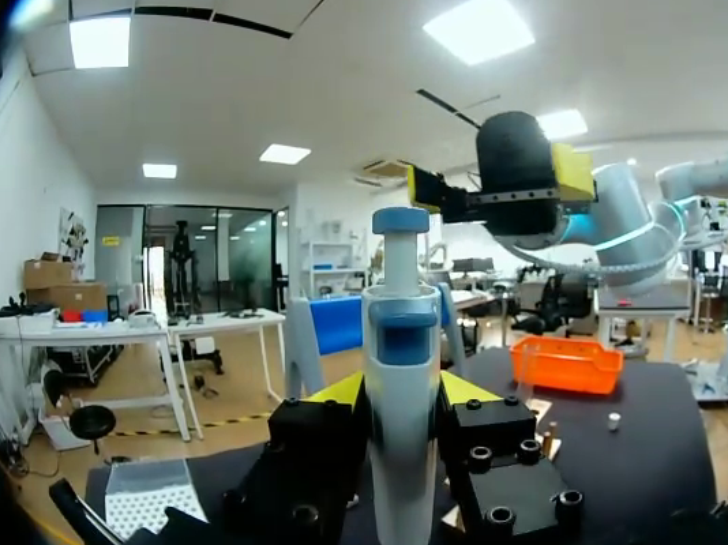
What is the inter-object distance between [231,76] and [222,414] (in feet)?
8.825

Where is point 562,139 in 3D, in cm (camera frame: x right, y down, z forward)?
(253.2, -174.9, 282.6)

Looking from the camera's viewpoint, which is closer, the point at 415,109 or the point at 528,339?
the point at 528,339

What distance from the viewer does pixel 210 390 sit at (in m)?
2.186

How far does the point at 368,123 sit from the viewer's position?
9.728ft

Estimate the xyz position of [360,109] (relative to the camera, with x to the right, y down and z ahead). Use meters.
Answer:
(-0.076, -1.677, 2.659)

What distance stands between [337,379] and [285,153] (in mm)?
2934

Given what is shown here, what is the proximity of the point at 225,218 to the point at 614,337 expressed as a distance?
7.028 meters

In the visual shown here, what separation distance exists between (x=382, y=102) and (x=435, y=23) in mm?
1245

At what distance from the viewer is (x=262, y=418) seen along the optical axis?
1.808 m

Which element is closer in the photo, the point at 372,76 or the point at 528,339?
the point at 528,339

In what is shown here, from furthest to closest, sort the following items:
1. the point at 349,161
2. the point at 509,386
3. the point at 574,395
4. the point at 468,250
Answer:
1. the point at 468,250
2. the point at 349,161
3. the point at 509,386
4. the point at 574,395

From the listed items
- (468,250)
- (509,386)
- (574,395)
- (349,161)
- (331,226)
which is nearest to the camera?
(574,395)

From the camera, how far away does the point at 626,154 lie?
2.519m

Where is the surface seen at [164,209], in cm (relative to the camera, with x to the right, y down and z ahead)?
(-409.0, -122.3, 474.7)

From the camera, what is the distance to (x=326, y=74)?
201.5 centimetres

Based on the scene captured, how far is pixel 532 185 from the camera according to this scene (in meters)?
0.186

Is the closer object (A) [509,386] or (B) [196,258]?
(A) [509,386]

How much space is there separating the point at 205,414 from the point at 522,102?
3.936 meters

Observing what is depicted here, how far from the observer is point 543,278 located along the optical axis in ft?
12.902

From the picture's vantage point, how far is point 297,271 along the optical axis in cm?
519.2

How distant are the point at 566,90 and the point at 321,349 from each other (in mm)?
2971

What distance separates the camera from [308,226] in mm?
5189
